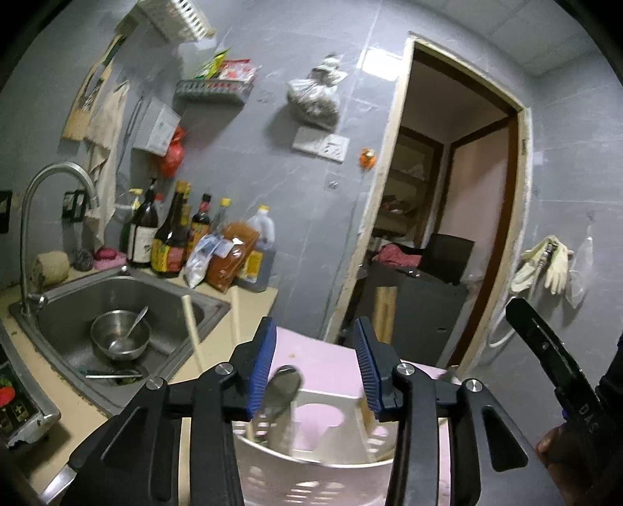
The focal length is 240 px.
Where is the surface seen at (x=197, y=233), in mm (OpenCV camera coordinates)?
(-362, -90, 685)

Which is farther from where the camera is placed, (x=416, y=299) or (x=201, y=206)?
(x=416, y=299)

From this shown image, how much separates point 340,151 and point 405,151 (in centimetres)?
161.1

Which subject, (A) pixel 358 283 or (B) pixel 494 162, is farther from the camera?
(A) pixel 358 283

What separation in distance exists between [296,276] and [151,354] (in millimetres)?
512

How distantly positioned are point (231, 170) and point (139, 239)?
14.69 inches

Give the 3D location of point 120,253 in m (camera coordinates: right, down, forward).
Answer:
(-0.583, -0.027, 0.554)

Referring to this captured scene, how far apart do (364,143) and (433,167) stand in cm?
156.2

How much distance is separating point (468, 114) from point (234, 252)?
2.140 m

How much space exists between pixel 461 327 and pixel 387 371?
4.749ft

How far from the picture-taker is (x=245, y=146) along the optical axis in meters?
0.711

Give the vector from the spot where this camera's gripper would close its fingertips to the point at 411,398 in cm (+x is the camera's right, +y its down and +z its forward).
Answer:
(3.2, 1.0, -6.6)

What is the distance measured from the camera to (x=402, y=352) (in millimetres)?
1244

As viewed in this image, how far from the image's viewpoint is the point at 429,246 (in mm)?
1642

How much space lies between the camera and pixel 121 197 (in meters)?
0.525

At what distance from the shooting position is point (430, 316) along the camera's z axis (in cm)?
122.2

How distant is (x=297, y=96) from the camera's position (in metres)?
0.596

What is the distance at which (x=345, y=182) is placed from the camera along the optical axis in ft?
2.437

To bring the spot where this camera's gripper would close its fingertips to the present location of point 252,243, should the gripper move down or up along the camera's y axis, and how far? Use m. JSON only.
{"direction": "up", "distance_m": 0.089}

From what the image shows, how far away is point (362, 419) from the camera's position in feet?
0.554

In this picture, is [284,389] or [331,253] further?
[331,253]

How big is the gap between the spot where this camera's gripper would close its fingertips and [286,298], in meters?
0.685

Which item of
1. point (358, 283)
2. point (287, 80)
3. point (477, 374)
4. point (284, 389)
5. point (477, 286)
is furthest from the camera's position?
point (358, 283)

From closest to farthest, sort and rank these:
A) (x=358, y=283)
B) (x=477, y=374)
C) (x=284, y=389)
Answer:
(x=284, y=389) → (x=477, y=374) → (x=358, y=283)

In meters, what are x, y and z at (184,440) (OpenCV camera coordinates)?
(-0.139, 0.193, 0.177)

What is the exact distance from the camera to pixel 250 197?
74.2 centimetres

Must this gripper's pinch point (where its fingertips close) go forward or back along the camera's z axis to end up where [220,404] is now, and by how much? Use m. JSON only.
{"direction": "back", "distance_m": 0.069}
